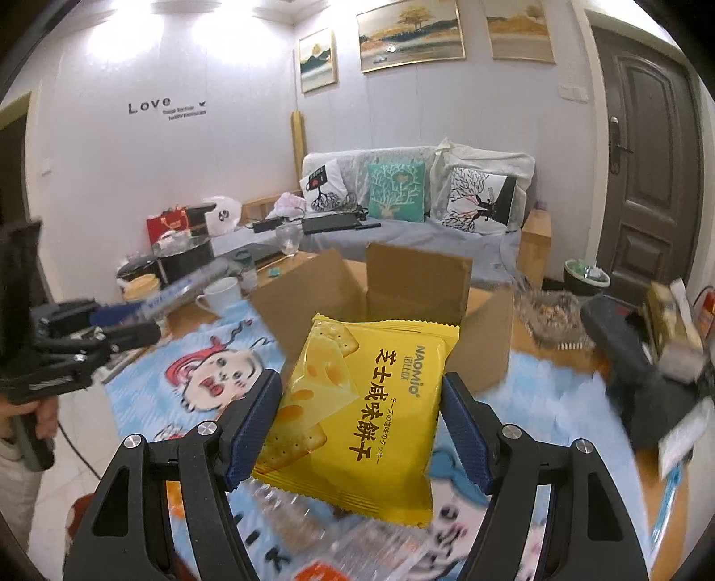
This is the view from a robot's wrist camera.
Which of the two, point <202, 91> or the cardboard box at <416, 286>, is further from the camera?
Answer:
Point <202, 91>.
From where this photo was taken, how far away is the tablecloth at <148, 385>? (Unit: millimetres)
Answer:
359 millimetres.
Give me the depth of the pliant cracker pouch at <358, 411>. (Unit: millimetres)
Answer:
107 millimetres.
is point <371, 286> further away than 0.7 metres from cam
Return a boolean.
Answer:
False
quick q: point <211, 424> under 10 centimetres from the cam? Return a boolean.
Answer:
True
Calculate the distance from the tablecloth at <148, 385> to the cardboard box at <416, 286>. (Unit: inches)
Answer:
18.1 inches.
